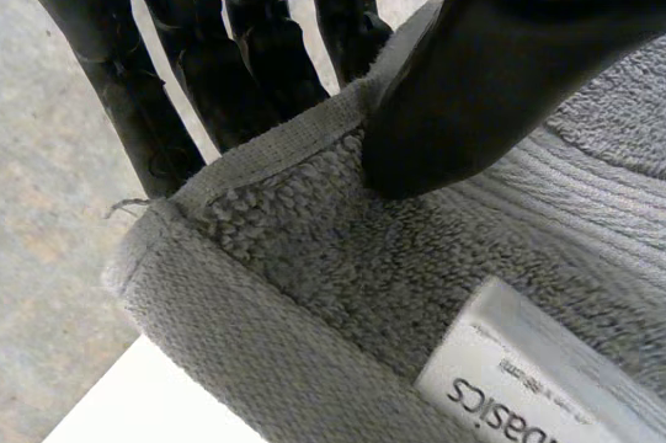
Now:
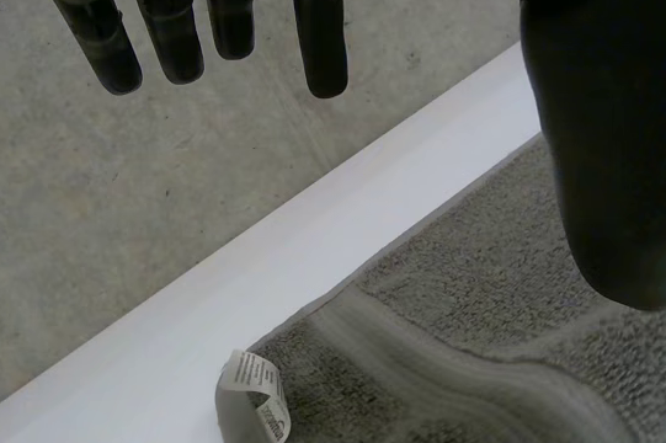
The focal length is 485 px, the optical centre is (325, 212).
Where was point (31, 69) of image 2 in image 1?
out of view
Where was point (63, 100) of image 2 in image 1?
[10, 137]
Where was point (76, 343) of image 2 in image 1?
[81, 392]
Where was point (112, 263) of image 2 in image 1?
[101, 300]
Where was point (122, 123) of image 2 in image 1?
[80, 150]
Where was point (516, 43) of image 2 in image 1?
hidden
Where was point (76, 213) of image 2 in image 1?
[52, 255]
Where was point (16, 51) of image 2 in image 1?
out of view
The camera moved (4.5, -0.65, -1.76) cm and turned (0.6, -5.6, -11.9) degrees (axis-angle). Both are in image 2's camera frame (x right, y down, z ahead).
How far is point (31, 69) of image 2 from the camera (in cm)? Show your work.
Match in image 1: out of view, so can't triangulate
Depth by eye ≈ 55.6 cm
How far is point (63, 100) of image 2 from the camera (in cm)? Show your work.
Match in image 1: (10, 137)
Lens distortion: small
Corrected for the turn = (10, 137) rotated by (-0.6, 5.6, 11.9) degrees = (94, 91)
Parallax in x = 94 − 63 = 31 px
Pixels from centre = 94 − 325 = -231 px
Depth = (focal length × move right − pixels from centre × move ahead) / parallax = (485 × 4.5 − (-231) × (-1.76)) / 31 = (2182.5 − 406.56) / 31 = 1775.94 / 31 = 57.3 cm
